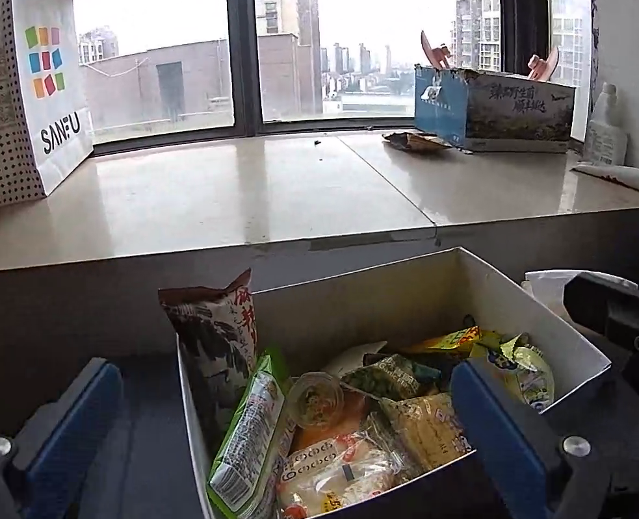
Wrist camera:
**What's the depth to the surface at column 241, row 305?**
Roughly 30.5 cm.

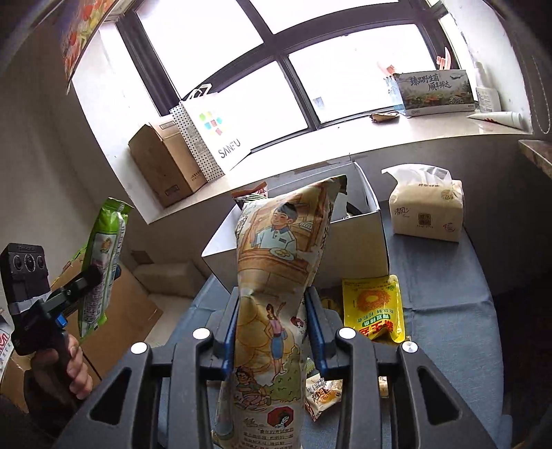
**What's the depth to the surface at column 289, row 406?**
Roughly 7.1 cm.

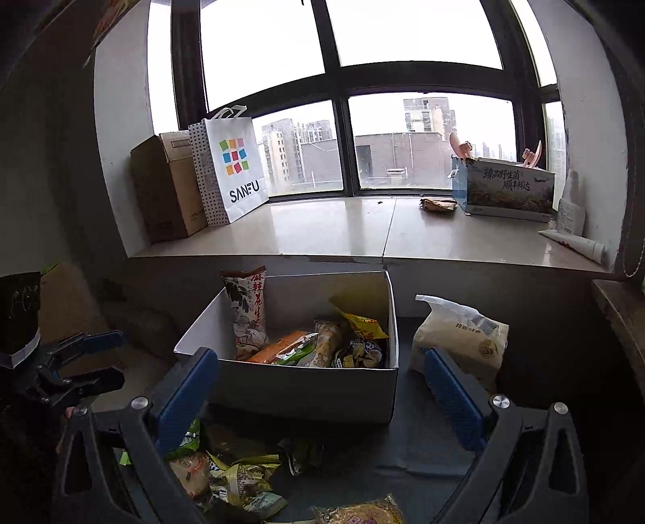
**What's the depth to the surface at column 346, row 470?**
Roughly 23.2 cm.

